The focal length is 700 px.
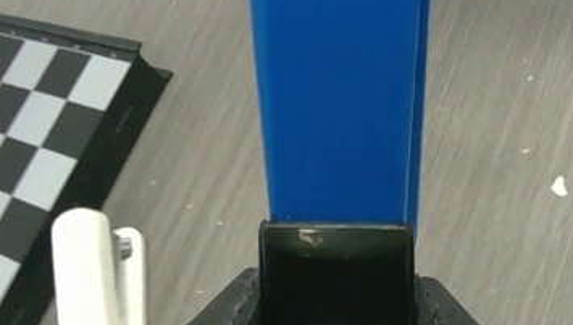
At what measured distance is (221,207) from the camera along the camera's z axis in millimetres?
429

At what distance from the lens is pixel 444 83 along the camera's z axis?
39.9 centimetres

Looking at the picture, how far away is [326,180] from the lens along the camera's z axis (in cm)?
11.9

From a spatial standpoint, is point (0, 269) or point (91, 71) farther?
point (91, 71)

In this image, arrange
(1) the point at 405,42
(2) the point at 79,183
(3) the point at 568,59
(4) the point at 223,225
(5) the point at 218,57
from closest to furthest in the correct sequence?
(1) the point at 405,42 < (3) the point at 568,59 < (4) the point at 223,225 < (2) the point at 79,183 < (5) the point at 218,57

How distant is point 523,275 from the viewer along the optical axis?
33.1 cm

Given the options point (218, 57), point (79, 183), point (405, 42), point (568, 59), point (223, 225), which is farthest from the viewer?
point (218, 57)

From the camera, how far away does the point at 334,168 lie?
0.389 feet

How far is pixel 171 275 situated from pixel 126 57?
5.78 inches

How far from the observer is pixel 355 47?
0.358 feet

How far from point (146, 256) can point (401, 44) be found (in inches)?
13.84

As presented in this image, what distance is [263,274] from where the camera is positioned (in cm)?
12.4

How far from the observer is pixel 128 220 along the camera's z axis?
456 mm

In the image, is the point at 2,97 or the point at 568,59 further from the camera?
the point at 2,97

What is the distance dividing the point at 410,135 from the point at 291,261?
0.098 ft

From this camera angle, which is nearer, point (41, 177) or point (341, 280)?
point (341, 280)

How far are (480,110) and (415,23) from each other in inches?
11.35

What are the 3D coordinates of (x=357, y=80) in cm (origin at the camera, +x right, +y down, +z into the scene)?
(1.2, -1.3, 11.1)

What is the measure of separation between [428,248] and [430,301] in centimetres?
24.7

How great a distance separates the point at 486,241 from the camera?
34.7 cm

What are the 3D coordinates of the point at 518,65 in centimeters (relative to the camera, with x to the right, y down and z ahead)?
(13.0, -5.4, 38.3)

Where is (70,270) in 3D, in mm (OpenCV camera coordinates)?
(-117, 60, 390)
